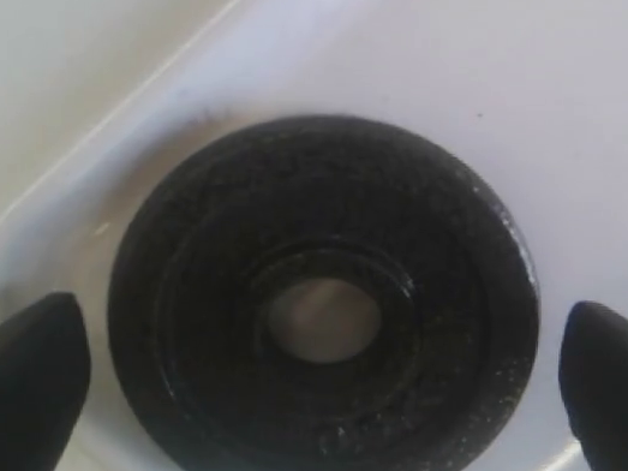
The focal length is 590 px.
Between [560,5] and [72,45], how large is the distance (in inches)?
4.37

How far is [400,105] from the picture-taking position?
0.13m

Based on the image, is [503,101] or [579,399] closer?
[579,399]

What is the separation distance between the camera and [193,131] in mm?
136

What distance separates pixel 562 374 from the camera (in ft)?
0.33

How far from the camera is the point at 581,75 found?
134mm

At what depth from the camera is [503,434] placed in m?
0.14

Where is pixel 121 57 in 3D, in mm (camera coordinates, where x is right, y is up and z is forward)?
(-43, 40, 134)

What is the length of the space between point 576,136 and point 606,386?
0.06 meters

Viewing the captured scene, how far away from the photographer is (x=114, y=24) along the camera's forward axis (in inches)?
5.26

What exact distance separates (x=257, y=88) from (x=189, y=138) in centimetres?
2.0

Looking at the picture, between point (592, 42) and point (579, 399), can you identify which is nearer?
point (579, 399)

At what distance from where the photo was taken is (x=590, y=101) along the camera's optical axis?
0.439 feet

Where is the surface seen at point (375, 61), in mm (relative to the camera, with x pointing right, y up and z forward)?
(14, 40, 135)

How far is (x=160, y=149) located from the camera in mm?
137

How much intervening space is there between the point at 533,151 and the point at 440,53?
0.103 ft

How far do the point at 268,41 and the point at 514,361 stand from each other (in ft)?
0.29

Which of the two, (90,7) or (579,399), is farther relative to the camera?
(90,7)

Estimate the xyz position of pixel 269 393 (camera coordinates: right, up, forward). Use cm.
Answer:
(-1.0, -3.4, 13.0)

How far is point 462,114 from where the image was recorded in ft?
0.44
